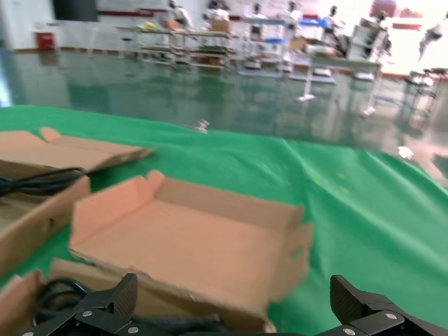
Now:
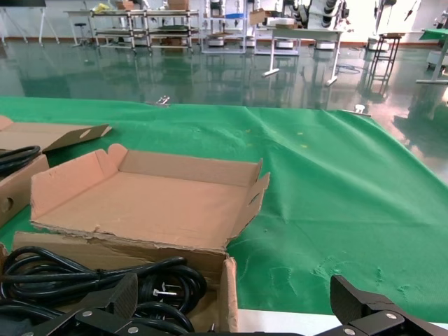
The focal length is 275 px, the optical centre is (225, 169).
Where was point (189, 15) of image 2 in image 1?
[229, 37]
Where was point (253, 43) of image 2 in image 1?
[289, 68]
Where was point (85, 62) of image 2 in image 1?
[127, 74]
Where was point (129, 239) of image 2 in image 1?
[164, 284]
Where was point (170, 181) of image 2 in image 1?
[205, 216]
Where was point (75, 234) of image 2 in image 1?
[110, 269]
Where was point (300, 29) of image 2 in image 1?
[340, 58]
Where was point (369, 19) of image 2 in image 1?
[412, 52]
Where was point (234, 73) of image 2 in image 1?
[268, 96]
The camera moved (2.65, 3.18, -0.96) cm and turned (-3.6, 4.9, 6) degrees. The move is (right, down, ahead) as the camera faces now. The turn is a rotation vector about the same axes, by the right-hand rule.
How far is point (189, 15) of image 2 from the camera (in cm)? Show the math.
Same point in image 1: (229, 37)
Lens distortion: small
Without the rotation = (229, 37) rotated by (3.6, -4.9, -6) degrees = (190, 16)
Parallax in x = 190 − 189 = 1 px, too small to triangulate
Estimated depth ≈ 433.1 cm
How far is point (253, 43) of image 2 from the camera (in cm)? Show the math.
Same point in image 1: (289, 68)
Lens distortion: small
Without the rotation = (289, 68) rotated by (3.6, -4.9, -6) degrees = (254, 45)
Parallax in y = 45 − 43 = 2 px, too small to triangulate
Estimated depth ≈ 442.3 cm
